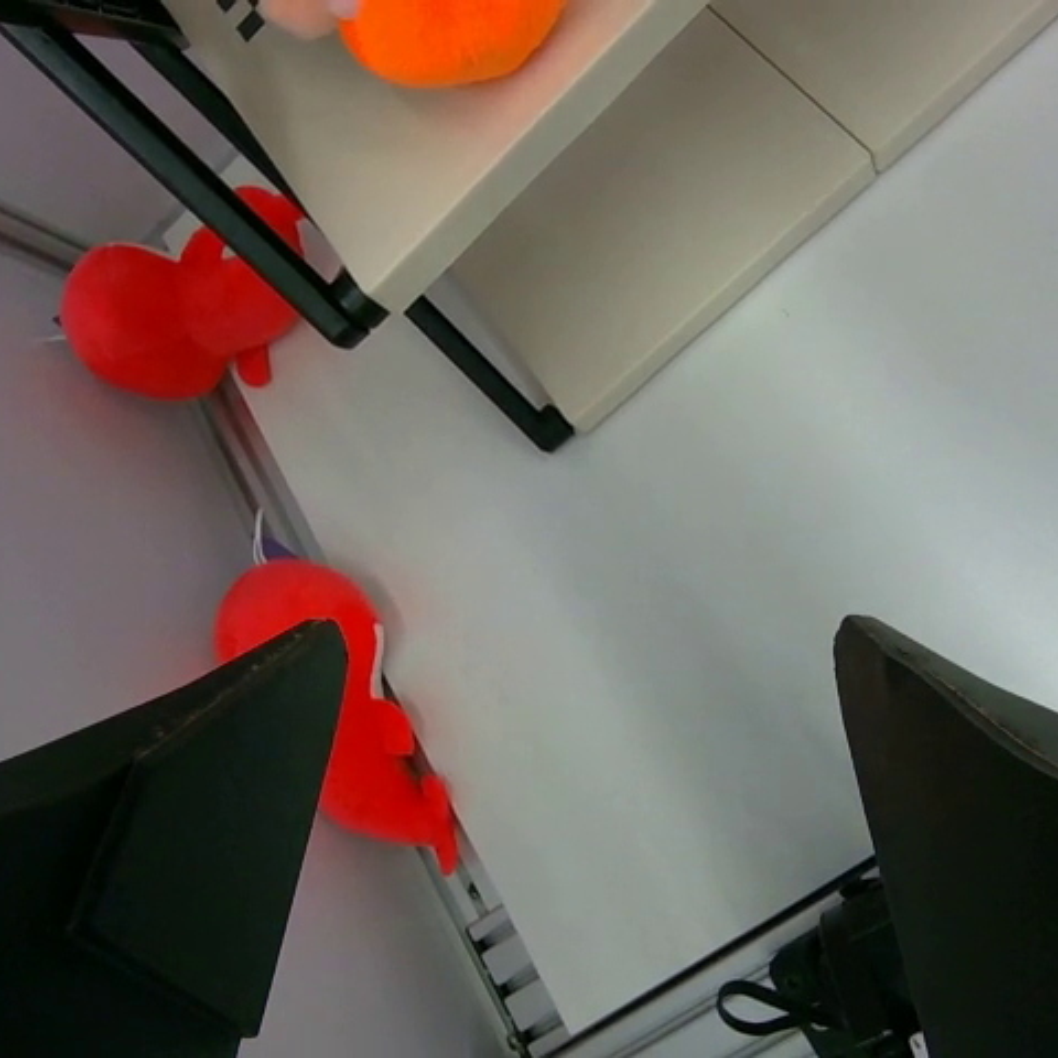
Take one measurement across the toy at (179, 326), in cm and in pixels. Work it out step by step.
Real size ≈ 10.5 cm
Opposite edges: (167, 257), (192, 395)
Size in pixels = √((192 - 167)² + (395 - 257)²) = 140 px
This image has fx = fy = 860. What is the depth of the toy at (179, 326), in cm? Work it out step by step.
Depth = focal length × real size / size in pixels = 860 × 10.5 / 140 = 64.5 cm
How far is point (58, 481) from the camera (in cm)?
55.7
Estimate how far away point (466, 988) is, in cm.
54.8
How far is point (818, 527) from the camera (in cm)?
48.4
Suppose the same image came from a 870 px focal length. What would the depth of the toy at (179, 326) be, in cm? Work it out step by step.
Depth = focal length × real size / size in pixels = 870 × 10.5 / 140 = 65.2 cm
